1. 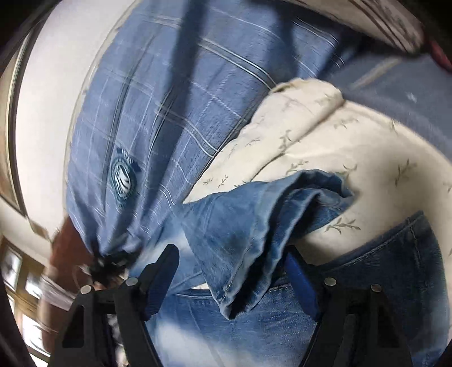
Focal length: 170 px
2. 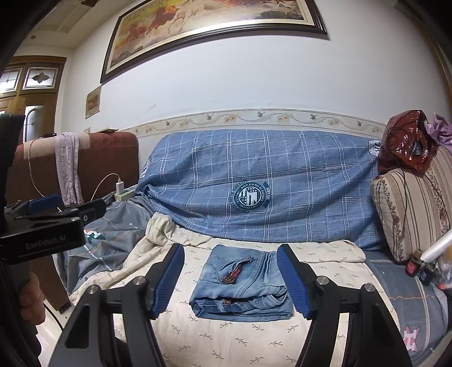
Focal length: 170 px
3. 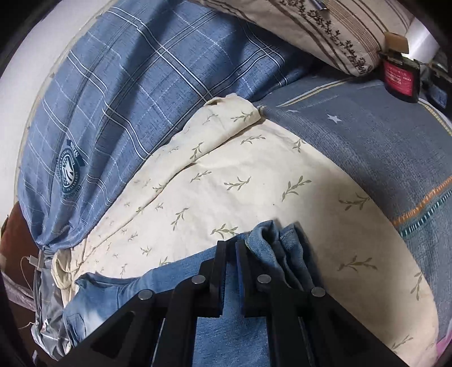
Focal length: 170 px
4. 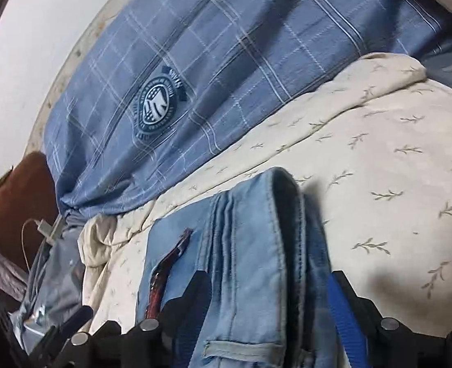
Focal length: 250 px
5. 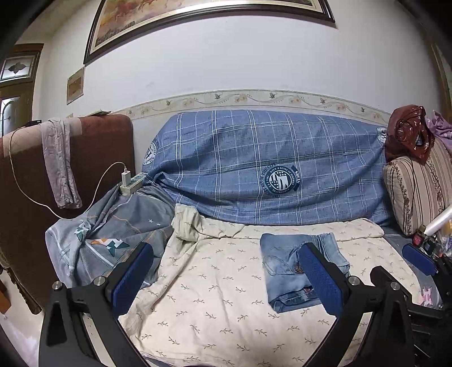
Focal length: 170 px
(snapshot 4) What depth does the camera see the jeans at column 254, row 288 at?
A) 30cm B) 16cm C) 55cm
B)
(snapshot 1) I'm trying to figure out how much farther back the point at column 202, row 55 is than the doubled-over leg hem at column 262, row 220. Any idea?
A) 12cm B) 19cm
A)
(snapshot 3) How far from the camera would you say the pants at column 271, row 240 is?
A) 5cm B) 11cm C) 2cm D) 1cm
B)
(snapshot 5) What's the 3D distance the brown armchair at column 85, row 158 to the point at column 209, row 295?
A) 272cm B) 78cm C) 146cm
B)
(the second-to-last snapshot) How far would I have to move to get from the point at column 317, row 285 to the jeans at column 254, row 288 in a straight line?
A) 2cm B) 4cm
B)
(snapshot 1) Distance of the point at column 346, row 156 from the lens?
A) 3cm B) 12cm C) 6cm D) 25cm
B)
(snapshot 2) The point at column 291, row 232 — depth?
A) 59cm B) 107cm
A)
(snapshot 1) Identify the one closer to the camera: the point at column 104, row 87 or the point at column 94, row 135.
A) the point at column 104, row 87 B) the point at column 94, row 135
A)
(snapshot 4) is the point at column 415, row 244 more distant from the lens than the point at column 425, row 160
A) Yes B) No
B)
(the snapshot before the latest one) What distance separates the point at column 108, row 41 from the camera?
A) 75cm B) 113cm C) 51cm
C)
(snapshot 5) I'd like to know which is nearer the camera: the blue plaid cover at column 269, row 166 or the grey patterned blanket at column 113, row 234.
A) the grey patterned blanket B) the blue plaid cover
A)
